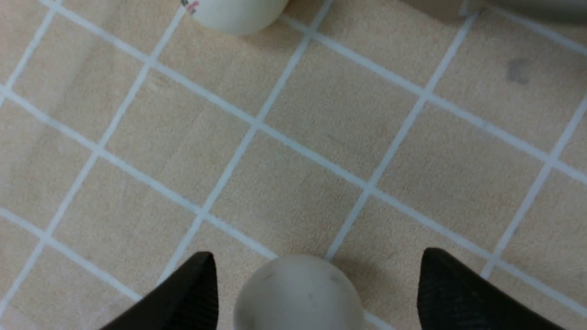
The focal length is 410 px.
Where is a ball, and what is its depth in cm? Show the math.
Pixel: (298, 294)
Opposite edges: (240, 292), (357, 292)
Size in the image = 357 − 240 = 117 px
Actual size ≈ 3.5 cm
Distance = focal length × actual size ÷ size in the image = 410 × 3.5 ÷ 117 = 12.3 cm
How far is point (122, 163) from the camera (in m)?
0.159
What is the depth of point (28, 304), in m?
0.160
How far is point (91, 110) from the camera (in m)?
0.162
